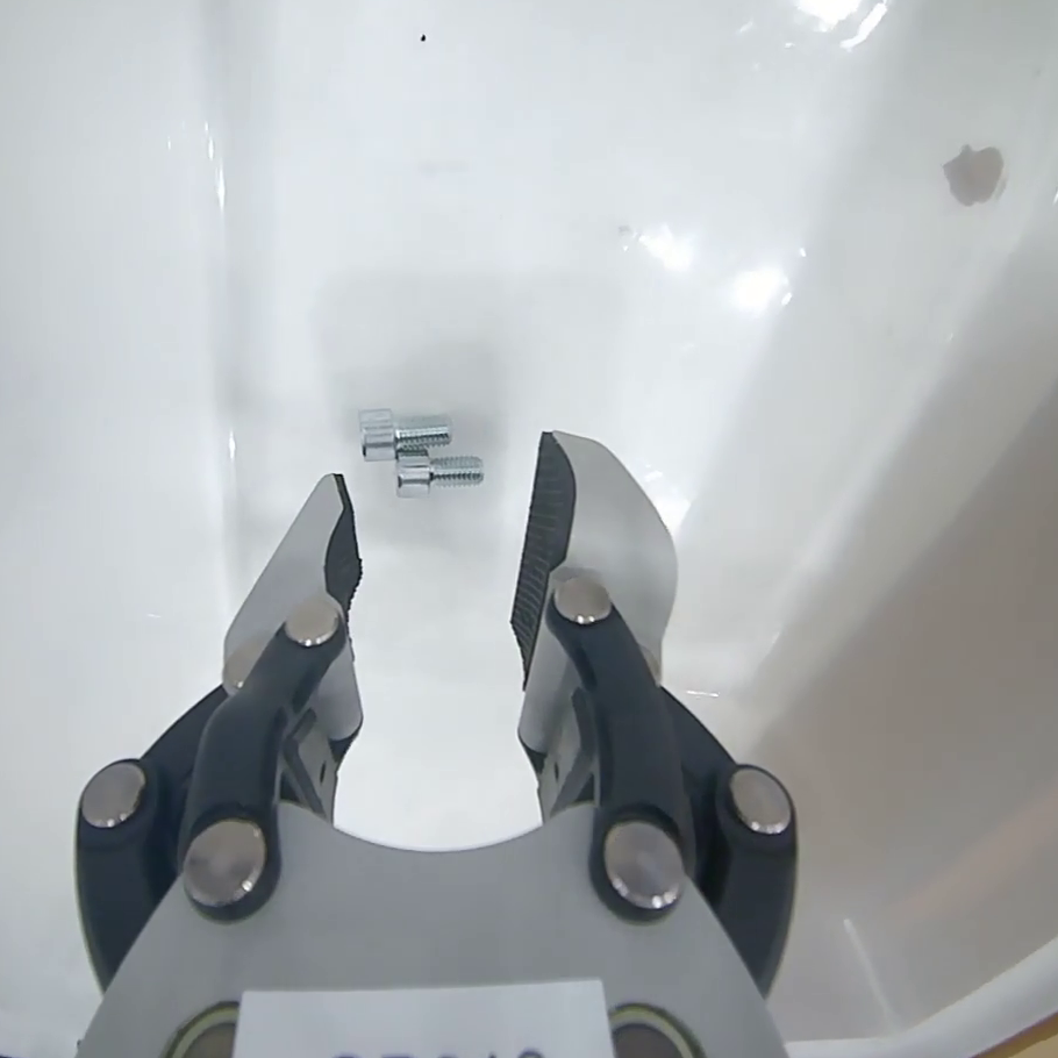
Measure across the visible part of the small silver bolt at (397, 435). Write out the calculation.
Actual size ≈ 2.4 cm
Edges: (360, 435), (451, 435)
Size in the image = 451 - 360 = 91 px
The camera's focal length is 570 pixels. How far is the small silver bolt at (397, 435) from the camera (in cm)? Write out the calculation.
Distance from the camera = focal length · actual size / size in the image = 570 · 2.4 / 91 = 15.0 cm
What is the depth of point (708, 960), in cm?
5.4
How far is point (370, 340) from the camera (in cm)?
14.3
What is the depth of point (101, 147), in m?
0.120
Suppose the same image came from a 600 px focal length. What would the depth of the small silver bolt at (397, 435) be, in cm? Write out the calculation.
Distance from the camera = focal length · actual size / size in the image = 600 · 2.4 / 91 = 15.8 cm
